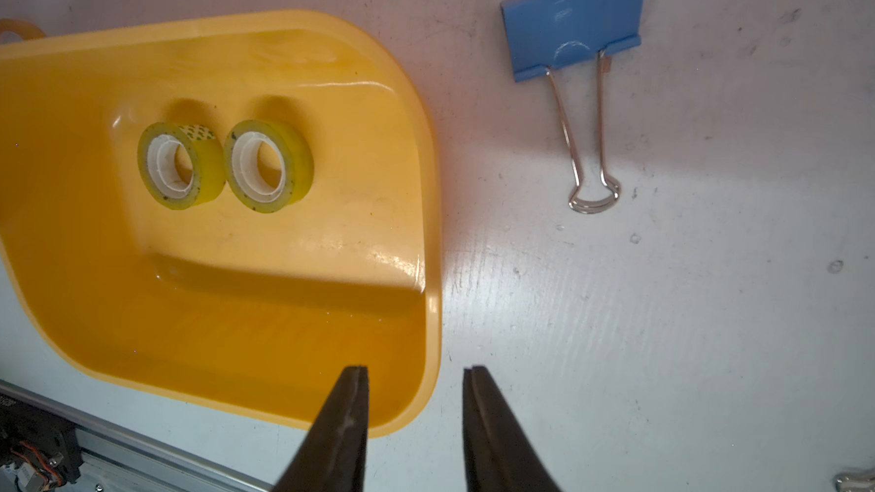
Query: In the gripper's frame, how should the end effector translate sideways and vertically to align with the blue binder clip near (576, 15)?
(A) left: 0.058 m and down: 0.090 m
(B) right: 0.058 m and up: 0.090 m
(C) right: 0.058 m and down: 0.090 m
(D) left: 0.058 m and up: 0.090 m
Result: B
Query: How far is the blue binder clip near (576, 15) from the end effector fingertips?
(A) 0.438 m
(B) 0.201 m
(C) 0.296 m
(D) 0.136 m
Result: D
